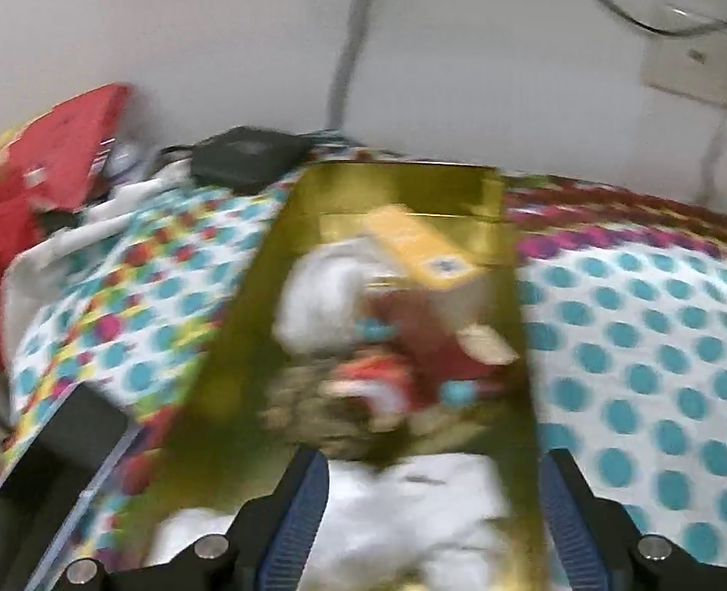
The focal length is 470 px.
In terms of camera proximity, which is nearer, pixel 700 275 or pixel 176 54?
pixel 700 275

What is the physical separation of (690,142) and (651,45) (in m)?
0.107

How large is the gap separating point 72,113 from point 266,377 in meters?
0.474

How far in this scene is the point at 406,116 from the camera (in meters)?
0.446

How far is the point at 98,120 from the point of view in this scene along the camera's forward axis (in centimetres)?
46.2

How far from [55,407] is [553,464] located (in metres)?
0.285

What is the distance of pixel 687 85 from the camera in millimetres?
317

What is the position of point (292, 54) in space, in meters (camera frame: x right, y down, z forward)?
(-0.080, -0.249, 0.433)

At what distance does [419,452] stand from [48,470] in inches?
8.46

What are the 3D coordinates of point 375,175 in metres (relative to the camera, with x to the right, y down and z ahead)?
(0.008, -0.092, 0.349)

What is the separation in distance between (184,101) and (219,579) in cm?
55.5

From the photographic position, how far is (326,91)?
0.452 m

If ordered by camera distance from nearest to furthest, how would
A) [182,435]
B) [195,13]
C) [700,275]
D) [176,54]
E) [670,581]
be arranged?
[670,581] < [182,435] < [700,275] < [195,13] < [176,54]

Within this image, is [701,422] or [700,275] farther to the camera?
[700,275]

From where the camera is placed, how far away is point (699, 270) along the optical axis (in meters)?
0.309

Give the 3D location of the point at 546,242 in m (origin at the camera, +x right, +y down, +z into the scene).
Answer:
(0.143, -0.043, 0.344)

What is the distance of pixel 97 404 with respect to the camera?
242mm

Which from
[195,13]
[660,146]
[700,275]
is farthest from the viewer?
[195,13]

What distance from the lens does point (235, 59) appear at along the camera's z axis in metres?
0.452

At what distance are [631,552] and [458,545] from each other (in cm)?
9.9

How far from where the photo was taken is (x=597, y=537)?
6.9 centimetres

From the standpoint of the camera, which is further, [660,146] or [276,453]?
[660,146]

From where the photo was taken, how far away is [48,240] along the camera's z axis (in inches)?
13.66
